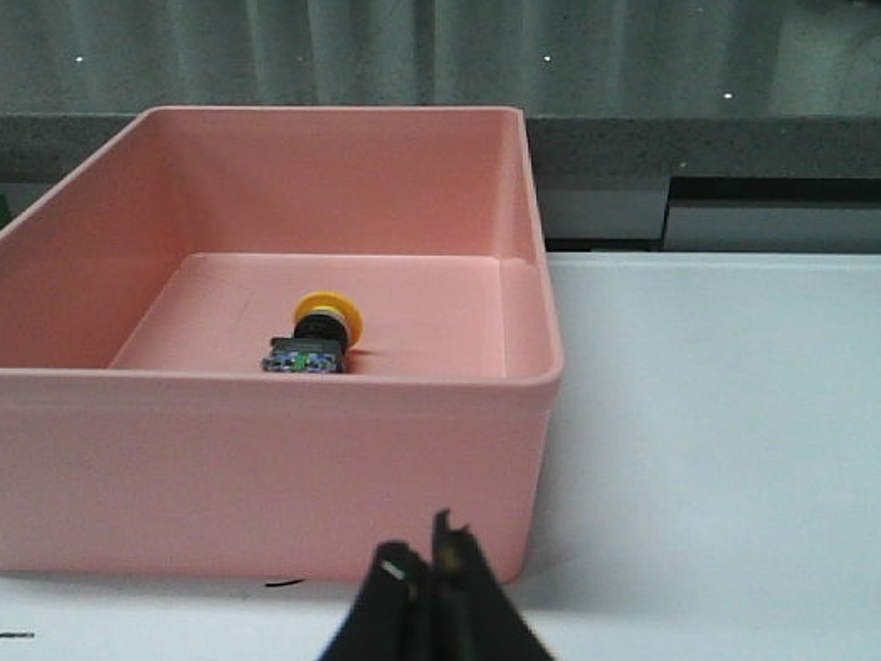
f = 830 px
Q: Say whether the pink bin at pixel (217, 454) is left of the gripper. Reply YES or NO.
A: YES
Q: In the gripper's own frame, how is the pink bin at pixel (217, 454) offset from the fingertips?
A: left 0.072 m; down 0.055 m; forward 0.160 m
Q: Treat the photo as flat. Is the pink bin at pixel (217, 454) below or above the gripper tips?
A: above
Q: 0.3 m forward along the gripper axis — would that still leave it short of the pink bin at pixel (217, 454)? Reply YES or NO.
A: NO
